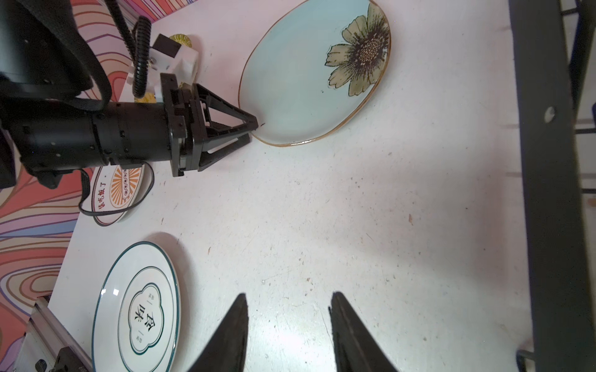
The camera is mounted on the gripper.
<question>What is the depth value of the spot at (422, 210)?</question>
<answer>Somewhere near 0.188 meters.</answer>
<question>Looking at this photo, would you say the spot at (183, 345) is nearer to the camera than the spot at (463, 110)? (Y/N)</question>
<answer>N.</answer>
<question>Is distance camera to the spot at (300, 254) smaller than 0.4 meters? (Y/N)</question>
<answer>Y.</answer>
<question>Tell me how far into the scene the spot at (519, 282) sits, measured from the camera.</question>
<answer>0.151 meters, roughly.</answer>
